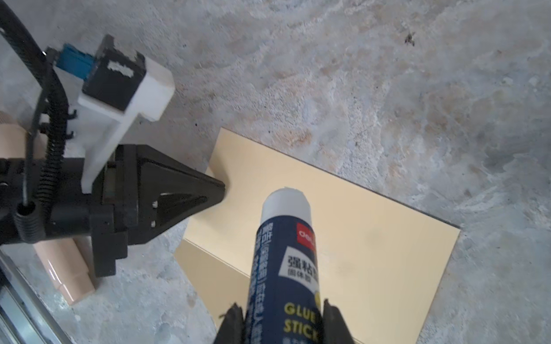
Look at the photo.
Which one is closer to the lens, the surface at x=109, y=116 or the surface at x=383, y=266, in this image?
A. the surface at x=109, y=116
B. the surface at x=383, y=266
A

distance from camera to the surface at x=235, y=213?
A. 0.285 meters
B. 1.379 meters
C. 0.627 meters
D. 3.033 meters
A

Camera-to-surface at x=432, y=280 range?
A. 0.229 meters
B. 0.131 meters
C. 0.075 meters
A

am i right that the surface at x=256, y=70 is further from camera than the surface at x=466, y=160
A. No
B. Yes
B

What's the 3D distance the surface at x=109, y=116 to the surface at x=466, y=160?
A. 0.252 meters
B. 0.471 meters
A

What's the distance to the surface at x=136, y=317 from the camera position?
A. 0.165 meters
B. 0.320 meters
B

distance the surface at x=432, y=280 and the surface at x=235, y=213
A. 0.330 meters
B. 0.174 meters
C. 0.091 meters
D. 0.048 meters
B

